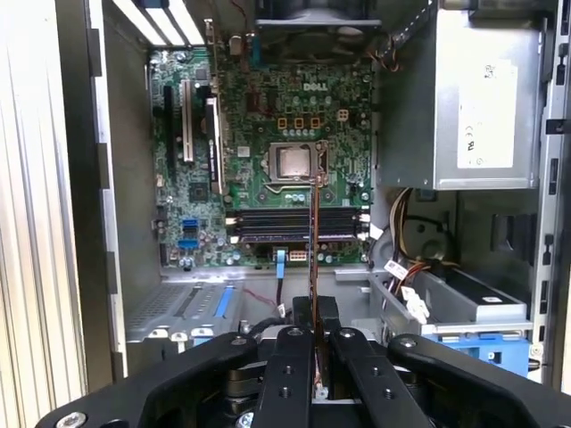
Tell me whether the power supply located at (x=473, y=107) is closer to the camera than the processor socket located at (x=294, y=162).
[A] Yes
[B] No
A
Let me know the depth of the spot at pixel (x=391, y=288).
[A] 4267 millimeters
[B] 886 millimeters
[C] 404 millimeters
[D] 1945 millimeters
C
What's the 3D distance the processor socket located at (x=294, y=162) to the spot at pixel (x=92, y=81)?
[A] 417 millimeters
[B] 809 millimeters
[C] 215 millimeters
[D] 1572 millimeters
C
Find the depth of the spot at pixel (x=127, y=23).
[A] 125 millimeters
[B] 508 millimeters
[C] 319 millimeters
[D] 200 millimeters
C
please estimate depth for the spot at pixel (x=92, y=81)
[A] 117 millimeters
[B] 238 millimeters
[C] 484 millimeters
B
